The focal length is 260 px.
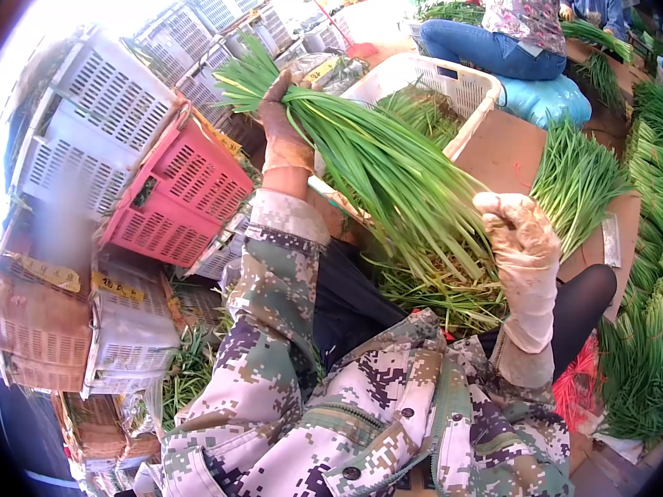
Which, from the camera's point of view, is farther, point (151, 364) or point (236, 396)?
point (151, 364)

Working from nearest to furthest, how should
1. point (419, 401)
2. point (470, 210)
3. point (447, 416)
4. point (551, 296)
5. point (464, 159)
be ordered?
1. point (551, 296)
2. point (447, 416)
3. point (419, 401)
4. point (470, 210)
5. point (464, 159)

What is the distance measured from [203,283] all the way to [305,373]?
34.11 inches

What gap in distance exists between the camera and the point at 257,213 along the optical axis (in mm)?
315

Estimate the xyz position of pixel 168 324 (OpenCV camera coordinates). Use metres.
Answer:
(-0.519, 0.244, 0.664)

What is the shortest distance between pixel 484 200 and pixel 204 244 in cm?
80.8

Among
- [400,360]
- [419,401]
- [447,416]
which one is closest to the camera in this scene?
[447,416]

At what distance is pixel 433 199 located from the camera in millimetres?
272

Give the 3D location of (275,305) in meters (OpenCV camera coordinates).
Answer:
(-0.070, 0.070, 0.304)

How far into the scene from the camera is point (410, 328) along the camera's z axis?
1.417 ft

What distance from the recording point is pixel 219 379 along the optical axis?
0.681 ft

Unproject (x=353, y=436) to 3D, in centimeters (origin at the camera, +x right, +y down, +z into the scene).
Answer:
(1.9, 17.6, 18.9)

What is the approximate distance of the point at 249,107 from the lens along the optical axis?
0.322m

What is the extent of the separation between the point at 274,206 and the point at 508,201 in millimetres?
267

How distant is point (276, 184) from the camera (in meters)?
0.314

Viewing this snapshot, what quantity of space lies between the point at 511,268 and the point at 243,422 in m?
0.287

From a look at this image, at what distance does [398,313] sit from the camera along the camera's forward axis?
17.41 inches

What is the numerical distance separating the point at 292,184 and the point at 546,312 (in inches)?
12.97

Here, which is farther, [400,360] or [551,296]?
[400,360]

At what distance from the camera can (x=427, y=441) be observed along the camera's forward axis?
18.0 centimetres

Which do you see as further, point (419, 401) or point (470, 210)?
point (470, 210)

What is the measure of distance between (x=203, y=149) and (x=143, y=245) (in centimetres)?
33.9

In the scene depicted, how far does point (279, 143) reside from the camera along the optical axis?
298 mm
